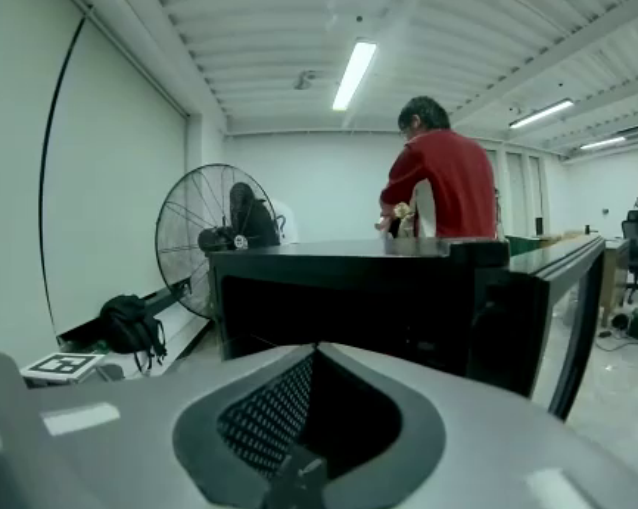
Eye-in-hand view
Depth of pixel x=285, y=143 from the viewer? ~11.9 feet
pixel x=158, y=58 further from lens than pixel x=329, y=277 Yep
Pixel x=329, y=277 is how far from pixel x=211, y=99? ~11.5 feet
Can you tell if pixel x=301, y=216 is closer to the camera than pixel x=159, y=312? Nope
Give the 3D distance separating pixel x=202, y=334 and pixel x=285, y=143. ~10.7 feet
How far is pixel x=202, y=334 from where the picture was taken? ~7.8 feet
